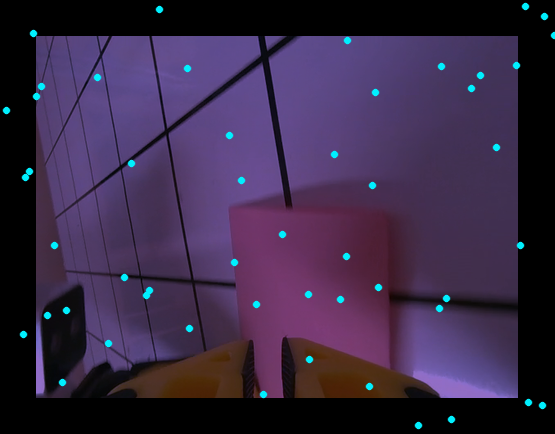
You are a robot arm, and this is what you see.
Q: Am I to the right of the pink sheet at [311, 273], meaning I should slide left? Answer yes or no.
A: No.
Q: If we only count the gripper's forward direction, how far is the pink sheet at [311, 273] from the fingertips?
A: 4.5 cm.
